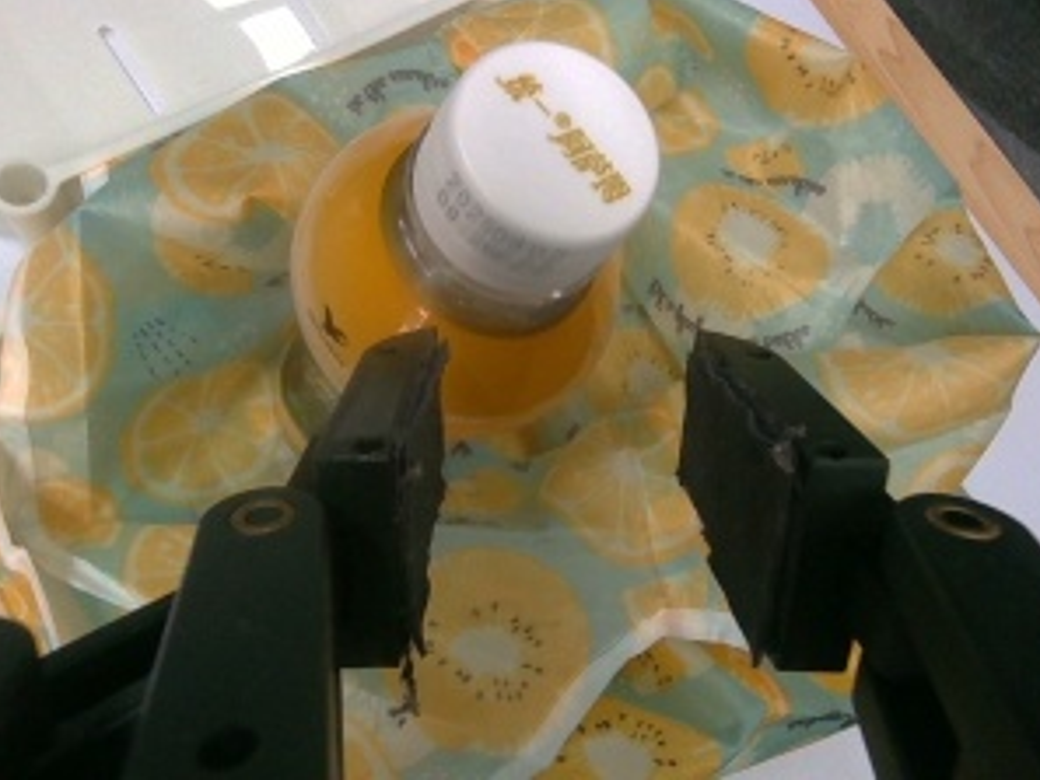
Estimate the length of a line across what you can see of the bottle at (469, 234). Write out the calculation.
Real span ≈ 5.6 cm
Endpoints: (465, 435), (474, 65)
Apparent span = √((474 − 465)² + (435 − 65)²) = 370 px
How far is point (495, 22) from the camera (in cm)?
23.1
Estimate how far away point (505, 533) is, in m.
0.177
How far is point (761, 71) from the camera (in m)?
0.237
